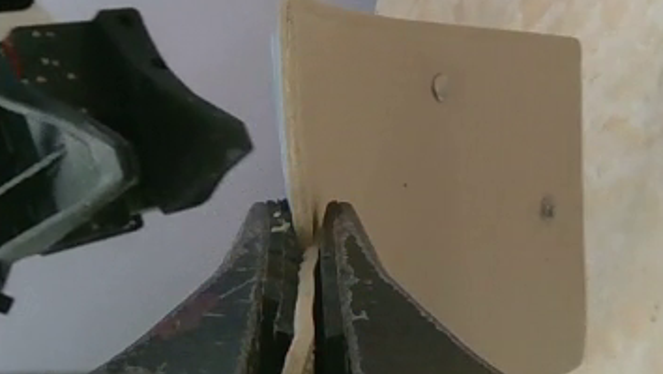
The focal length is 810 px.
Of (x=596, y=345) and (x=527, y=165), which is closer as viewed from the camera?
(x=527, y=165)

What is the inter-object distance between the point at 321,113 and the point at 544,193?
0.311ft

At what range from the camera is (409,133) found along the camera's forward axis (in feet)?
0.57

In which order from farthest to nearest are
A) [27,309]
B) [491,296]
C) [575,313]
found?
[27,309] → [575,313] → [491,296]

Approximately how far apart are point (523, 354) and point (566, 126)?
0.215 ft

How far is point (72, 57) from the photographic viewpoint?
14.00 inches

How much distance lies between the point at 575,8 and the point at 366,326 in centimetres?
37.8

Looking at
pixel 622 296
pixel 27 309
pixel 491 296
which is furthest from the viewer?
pixel 27 309

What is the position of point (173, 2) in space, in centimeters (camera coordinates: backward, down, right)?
(-78.4, -18.2, -15.6)

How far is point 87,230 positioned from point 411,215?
7.13 inches

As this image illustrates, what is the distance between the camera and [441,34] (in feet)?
0.61

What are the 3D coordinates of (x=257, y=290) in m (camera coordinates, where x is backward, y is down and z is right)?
(-0.099, 0.012, -0.009)

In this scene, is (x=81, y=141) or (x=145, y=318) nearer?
(x=81, y=141)

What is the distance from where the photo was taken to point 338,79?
0.513 feet

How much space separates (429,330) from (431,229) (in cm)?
9.3

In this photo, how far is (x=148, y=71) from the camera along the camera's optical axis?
34.4 centimetres

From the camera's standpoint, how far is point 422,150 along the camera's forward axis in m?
0.18

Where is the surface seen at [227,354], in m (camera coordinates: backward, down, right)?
(-0.081, 0.016, -0.010)

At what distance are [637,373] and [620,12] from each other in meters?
0.17

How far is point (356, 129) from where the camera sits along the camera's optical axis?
0.16 meters

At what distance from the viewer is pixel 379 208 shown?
0.544 ft

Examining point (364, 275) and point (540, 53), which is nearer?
point (364, 275)

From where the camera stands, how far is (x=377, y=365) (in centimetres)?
7.8
